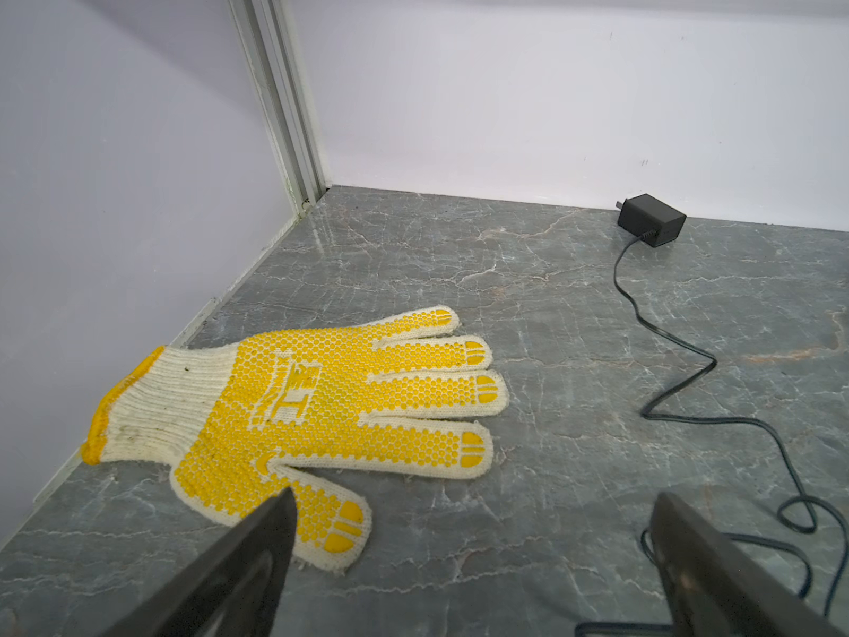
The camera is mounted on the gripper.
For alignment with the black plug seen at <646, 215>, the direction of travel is right.
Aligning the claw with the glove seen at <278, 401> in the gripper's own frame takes 4 inches to the left and 2 inches down.
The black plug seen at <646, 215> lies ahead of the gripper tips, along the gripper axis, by 11 inches.
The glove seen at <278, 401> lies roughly 7 inches from the fingertips.
